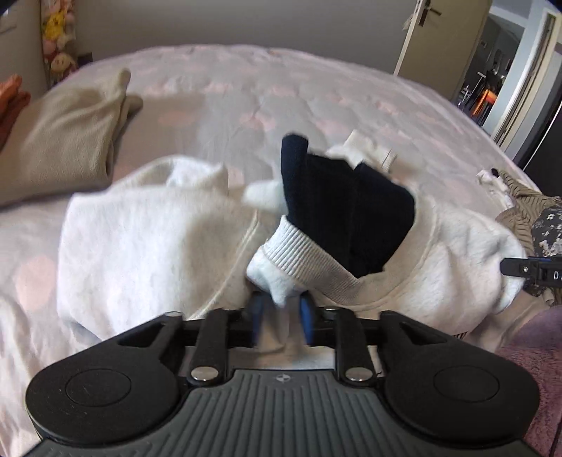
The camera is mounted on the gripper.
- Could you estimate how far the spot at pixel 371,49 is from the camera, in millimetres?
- ~1485 mm.
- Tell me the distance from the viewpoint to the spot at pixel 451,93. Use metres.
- ~1.678 m.
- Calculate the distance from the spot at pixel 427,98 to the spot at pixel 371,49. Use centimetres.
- ~103.2 cm.
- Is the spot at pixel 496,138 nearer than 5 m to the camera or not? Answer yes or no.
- Yes.
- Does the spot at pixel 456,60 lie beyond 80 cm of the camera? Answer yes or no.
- Yes.
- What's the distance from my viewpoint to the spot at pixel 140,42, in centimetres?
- ~125.3 cm.
